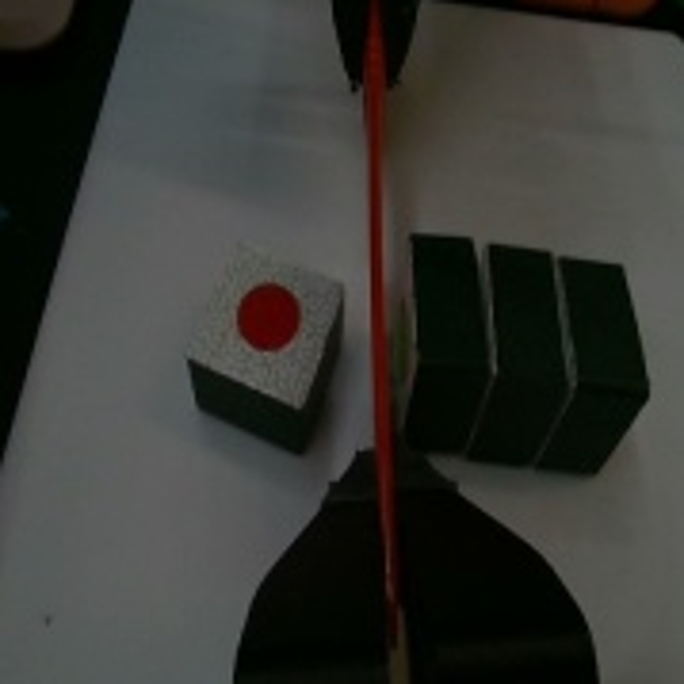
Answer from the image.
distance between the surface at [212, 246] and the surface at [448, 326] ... 10.0 cm.
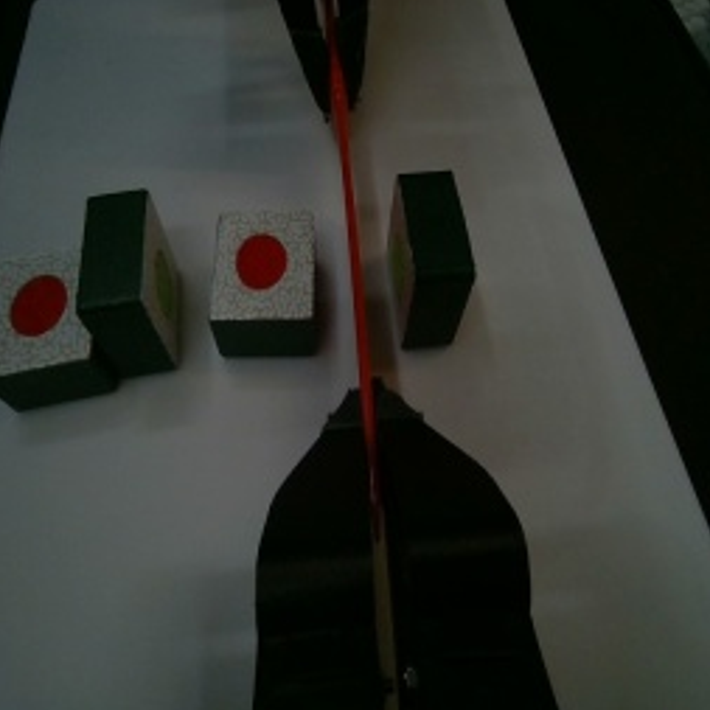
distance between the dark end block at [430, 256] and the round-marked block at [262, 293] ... 5.7 cm.
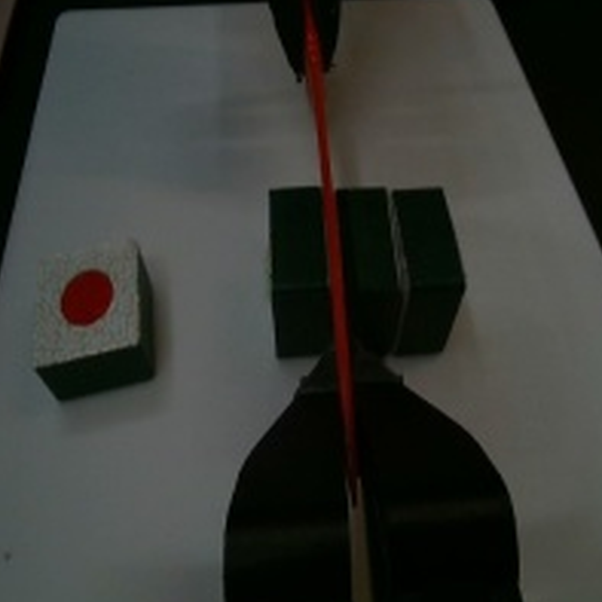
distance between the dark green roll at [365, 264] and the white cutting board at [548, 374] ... 9.7 cm.
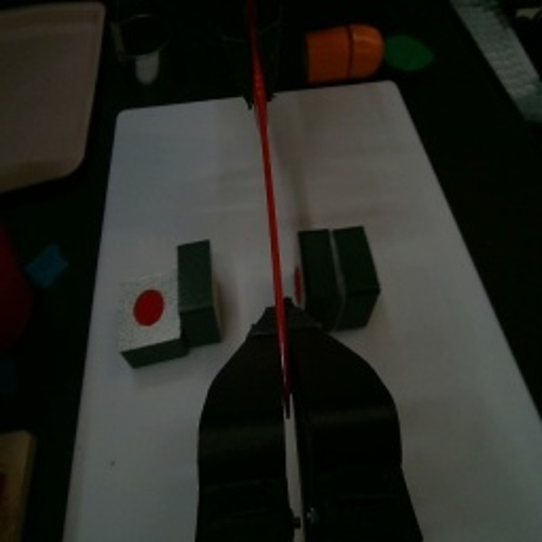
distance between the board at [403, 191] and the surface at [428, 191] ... 2.3 cm.
